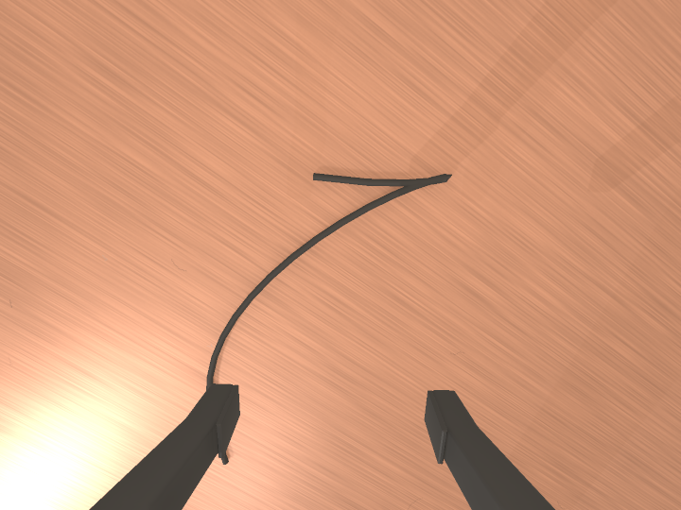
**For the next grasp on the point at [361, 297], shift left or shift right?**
right

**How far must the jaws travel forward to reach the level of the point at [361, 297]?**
0.061 meters

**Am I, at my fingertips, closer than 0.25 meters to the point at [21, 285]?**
yes

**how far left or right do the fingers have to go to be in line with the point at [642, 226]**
right by 0.154 meters

